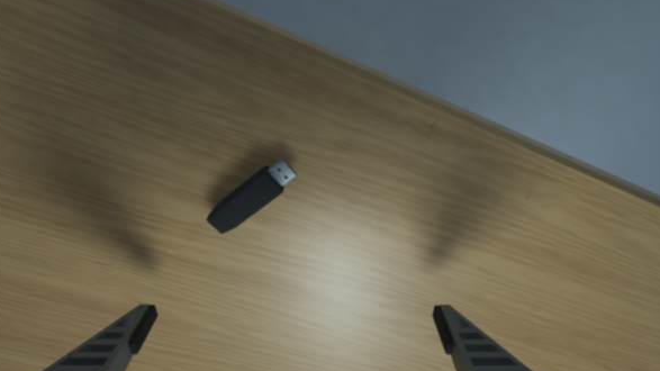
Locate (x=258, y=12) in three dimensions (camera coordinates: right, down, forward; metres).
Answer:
(-0.177, -0.424, 0.873)

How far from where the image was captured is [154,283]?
0.15 meters

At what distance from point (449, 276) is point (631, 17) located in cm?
113.0

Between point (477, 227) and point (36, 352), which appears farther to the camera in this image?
point (36, 352)

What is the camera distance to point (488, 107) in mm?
995

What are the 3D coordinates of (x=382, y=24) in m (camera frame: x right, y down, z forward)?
(0.132, -0.403, 0.893)

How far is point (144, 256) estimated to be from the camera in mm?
144

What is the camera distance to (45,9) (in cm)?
10.4

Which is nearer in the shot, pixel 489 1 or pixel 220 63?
pixel 220 63

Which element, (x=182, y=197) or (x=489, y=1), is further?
(x=489, y=1)

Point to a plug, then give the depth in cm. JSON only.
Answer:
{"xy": [251, 196], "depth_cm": 12.4}

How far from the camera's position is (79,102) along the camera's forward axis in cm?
11.6

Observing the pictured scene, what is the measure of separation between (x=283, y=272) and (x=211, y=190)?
4.6cm

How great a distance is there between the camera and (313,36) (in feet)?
2.95

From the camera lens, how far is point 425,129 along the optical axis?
0.12 m

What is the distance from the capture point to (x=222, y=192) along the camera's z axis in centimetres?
13.2

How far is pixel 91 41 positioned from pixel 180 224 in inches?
2.68

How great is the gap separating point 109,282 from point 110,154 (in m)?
0.06
